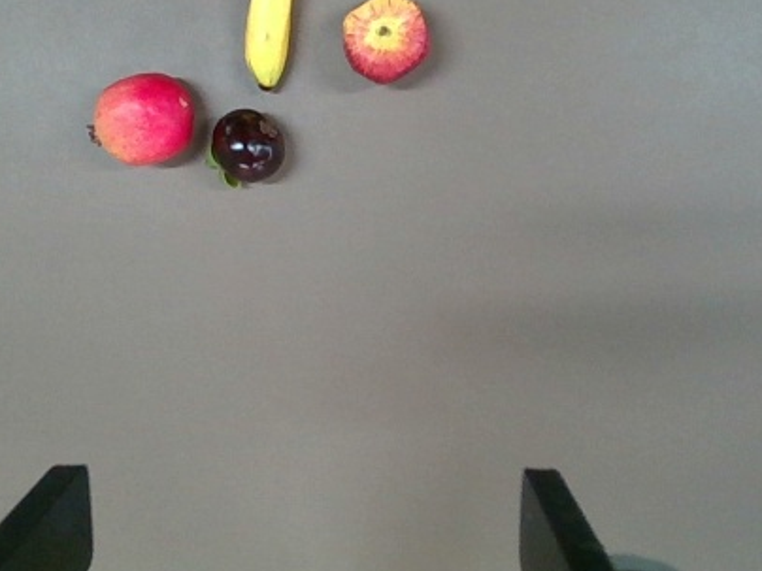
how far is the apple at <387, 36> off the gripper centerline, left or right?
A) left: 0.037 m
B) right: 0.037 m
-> B
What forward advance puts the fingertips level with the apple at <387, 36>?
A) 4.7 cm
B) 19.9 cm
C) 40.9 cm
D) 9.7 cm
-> C
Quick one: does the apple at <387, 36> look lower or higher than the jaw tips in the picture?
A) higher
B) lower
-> A
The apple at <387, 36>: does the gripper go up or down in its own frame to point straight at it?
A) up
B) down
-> A
